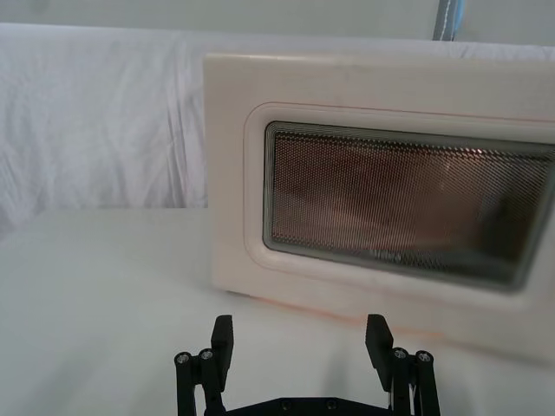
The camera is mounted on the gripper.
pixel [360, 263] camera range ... 34.0cm
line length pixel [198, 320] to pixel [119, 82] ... 46.4cm
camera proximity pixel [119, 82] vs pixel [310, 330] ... pixel [310, 330]
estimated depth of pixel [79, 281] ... 41.9cm
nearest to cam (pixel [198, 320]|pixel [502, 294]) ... pixel [502, 294]
